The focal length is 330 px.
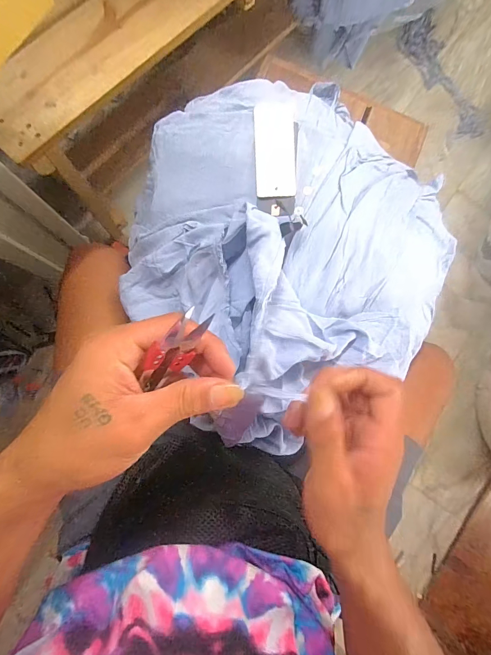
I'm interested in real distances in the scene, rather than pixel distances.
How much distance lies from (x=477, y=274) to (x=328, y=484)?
3.659 feet

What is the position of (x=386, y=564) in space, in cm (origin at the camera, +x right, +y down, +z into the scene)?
(10.3, 17.3, 23.8)

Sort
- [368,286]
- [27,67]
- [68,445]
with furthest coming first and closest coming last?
1. [27,67]
2. [368,286]
3. [68,445]

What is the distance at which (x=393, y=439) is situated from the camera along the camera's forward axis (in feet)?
0.696

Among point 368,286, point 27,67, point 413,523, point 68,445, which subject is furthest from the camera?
point 413,523

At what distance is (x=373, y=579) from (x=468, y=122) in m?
1.359

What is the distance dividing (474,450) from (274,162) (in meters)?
1.057

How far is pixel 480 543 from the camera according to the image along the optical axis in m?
0.989

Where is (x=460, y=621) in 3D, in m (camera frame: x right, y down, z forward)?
(0.618, 0.843, 0.937)

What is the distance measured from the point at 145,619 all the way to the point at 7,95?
0.714m

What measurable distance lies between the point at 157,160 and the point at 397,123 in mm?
454

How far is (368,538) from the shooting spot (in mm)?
222

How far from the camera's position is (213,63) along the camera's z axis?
2.892ft

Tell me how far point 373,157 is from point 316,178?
117mm

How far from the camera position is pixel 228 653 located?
22.8 cm

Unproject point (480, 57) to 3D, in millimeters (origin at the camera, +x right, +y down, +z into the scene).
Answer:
(793, -914, 1105)

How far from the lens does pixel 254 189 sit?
1.288ft

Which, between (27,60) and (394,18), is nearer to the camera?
(27,60)

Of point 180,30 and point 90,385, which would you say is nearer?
point 90,385

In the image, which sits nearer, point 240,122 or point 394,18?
point 240,122

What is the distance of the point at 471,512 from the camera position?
3.281ft

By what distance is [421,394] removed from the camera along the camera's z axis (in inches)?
18.97

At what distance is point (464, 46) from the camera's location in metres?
1.110
